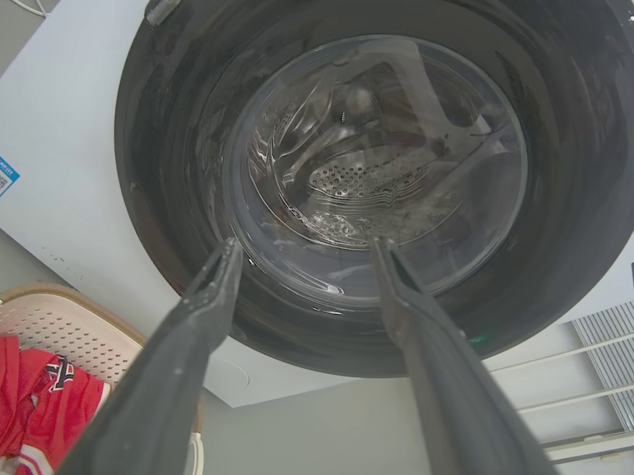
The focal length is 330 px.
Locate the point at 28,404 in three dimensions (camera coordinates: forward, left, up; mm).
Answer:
(383, 345, -201)

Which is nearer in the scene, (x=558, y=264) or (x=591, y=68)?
(x=591, y=68)

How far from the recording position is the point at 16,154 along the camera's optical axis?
1.221ft

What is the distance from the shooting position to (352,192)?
1.346ft

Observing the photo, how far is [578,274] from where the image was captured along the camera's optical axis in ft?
1.083

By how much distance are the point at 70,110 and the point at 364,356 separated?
0.441m

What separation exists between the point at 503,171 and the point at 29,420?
0.597 m

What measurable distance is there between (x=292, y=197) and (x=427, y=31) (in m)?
0.230

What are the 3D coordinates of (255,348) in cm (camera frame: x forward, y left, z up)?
(44.2, 8.1, -14.7)

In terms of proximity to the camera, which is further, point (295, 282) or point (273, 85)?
point (295, 282)

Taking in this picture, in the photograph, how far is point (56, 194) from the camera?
0.397m

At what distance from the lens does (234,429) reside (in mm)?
689

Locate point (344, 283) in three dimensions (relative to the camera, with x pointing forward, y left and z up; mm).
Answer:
(440, -37, -61)

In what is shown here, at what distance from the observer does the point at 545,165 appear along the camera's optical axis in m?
0.292

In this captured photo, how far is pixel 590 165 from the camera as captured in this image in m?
0.276

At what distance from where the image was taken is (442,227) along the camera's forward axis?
0.399 meters

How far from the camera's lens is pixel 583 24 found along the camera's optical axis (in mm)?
221

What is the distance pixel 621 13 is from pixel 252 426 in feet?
2.773

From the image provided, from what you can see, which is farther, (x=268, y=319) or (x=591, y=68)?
(x=268, y=319)

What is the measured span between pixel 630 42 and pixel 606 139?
72 mm

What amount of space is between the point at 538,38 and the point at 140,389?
315 mm
